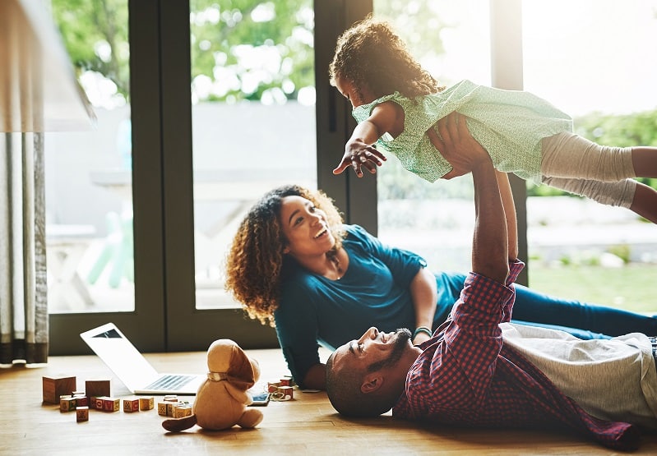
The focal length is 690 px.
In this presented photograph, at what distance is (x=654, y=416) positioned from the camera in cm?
158

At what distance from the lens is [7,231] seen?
2.80m

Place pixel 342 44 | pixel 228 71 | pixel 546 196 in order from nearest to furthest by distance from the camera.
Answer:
pixel 342 44 → pixel 228 71 → pixel 546 196

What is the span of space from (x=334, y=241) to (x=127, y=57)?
4.48ft

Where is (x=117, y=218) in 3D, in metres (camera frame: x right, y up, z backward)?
(-0.95, 0.04, -3.11)

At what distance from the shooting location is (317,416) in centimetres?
188

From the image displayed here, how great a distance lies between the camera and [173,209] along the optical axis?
3.07 meters

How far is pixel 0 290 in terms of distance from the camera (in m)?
2.82

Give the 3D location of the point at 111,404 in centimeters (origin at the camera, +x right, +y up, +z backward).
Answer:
(-62, -50, -197)

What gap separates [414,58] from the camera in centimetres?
199

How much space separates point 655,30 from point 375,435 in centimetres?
269

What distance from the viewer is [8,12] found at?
30.9 inches

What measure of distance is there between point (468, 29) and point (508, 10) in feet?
0.65

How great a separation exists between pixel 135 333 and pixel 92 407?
3.46ft

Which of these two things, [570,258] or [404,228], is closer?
[404,228]

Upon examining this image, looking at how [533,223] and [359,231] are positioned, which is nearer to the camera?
[359,231]

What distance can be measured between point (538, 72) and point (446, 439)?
222 centimetres

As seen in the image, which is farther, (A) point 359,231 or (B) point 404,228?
(B) point 404,228

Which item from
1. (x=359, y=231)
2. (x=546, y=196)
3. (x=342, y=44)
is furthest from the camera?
(x=546, y=196)

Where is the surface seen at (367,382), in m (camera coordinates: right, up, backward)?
(0.10, -0.38, -1.71)

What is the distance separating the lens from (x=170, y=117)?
3068 mm

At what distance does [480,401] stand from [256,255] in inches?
39.1

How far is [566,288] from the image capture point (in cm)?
452
